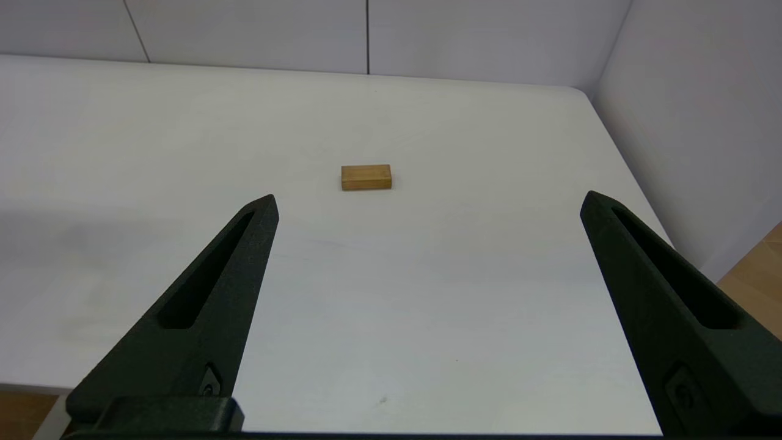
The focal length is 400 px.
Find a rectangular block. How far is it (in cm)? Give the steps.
Location: (366, 177)
Endpoints: (341, 178), (391, 176)
Apparent size = √((391 - 341)² + (178 - 176)²) = 50 px
Actual size ≈ 5.8 cm
Distance from the camera = focal length × actual size / apparent size = 400 × 5.8 / 50 = 46.4 cm
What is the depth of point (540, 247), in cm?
39.4
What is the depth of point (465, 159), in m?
0.500
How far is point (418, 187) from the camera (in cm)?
45.9
